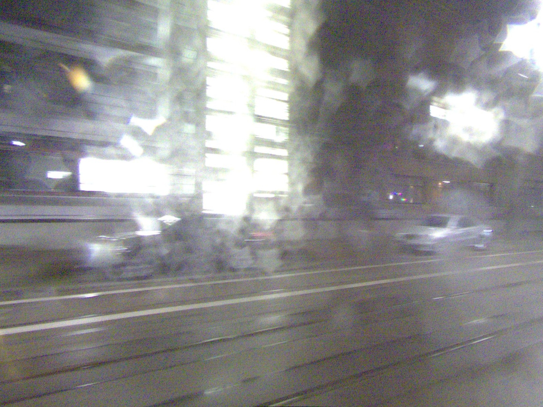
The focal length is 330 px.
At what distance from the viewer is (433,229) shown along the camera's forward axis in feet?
39.8

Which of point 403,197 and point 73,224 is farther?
point 403,197

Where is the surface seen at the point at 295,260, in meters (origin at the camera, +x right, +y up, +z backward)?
(0.71, -1.60, -9.70)

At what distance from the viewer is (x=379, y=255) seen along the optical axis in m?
10.6

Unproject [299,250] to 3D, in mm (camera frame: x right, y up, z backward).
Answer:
(883, -1410, -10459)

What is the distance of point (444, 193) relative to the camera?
33.7 meters

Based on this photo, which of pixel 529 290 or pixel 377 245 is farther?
pixel 377 245

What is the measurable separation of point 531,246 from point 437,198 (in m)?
19.6

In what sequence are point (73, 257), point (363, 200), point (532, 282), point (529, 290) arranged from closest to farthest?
point (529, 290)
point (532, 282)
point (73, 257)
point (363, 200)

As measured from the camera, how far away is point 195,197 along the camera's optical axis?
60.6ft

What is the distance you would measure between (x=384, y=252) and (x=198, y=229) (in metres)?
6.02

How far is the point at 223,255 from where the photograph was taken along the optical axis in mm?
8289

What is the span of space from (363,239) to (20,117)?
1781 centimetres

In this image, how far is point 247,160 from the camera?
19.8 m

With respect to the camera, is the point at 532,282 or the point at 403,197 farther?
the point at 403,197

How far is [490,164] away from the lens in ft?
122

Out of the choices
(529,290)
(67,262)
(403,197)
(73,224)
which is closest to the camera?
(529,290)

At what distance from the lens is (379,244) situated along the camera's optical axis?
1101 cm

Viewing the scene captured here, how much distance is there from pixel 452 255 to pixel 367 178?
11.7 meters

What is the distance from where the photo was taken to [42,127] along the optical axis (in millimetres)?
18101

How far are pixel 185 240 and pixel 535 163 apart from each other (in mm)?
50614

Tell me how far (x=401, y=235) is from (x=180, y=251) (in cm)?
849

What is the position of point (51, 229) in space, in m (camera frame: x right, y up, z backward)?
(-6.73, -0.77, -10.78)
